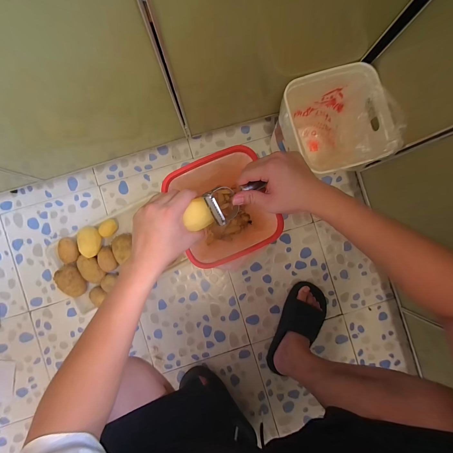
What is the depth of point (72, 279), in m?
0.64
